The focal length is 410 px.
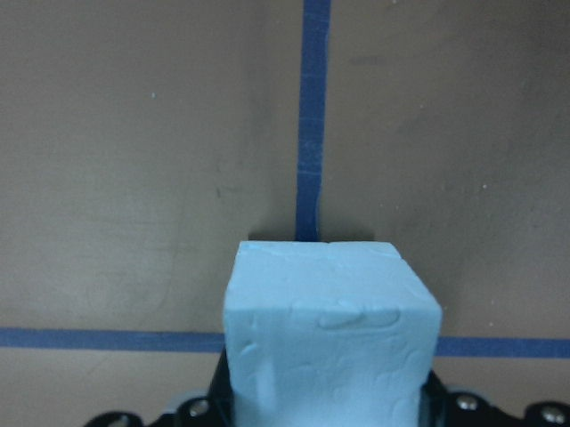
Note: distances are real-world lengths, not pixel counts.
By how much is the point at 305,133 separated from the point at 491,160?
7.5 cm

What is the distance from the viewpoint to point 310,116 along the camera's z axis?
162mm

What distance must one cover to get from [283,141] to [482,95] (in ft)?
0.259

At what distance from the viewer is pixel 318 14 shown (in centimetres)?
15.2

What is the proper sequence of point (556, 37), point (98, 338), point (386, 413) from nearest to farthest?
point (386, 413) → point (556, 37) → point (98, 338)

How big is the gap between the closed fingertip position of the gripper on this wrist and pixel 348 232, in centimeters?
5.3

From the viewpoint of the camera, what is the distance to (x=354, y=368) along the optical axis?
114 mm

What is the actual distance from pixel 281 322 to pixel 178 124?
0.092 meters

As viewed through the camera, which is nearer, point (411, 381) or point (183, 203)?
point (411, 381)

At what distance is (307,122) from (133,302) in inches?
4.25

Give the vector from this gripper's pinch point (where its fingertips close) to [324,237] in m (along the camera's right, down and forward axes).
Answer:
(0.004, -0.047, 0.014)

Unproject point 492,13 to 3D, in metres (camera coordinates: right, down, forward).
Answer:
(0.076, -0.074, 0.152)

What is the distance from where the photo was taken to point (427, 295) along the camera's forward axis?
4.64 inches

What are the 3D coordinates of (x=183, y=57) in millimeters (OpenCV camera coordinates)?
(-39, -59, 156)

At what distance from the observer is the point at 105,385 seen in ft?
0.628

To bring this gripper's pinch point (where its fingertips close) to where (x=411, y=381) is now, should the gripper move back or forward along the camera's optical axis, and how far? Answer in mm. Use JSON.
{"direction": "back", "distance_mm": 45}

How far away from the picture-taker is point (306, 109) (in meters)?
0.161

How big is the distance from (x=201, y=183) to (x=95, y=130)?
0.046 metres

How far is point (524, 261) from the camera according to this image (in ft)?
0.582

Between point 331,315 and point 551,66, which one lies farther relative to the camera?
point 551,66

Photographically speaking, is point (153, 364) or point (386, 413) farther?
point (153, 364)

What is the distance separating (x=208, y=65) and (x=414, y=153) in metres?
0.087

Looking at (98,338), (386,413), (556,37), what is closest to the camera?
(386,413)

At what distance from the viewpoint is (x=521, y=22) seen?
153 millimetres

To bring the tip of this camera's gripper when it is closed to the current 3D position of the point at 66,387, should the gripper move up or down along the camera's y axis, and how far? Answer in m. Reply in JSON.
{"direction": "down", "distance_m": 0.023}

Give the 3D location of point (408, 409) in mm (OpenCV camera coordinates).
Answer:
(34, 55, 116)

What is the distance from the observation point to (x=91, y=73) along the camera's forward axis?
0.157 m
